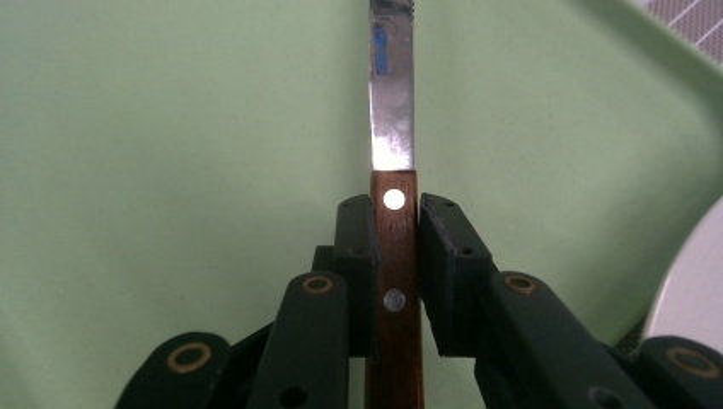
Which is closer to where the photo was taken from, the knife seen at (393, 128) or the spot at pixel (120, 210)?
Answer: knife seen at (393, 128)
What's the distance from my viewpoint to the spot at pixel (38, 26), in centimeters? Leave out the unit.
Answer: 16.1
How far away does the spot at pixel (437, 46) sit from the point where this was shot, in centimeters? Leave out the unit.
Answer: 15.2
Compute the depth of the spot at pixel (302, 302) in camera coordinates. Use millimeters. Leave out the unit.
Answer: 67
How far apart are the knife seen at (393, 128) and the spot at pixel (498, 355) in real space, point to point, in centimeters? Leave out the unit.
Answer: 6.0
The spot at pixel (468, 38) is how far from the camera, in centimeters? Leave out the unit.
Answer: 15.2
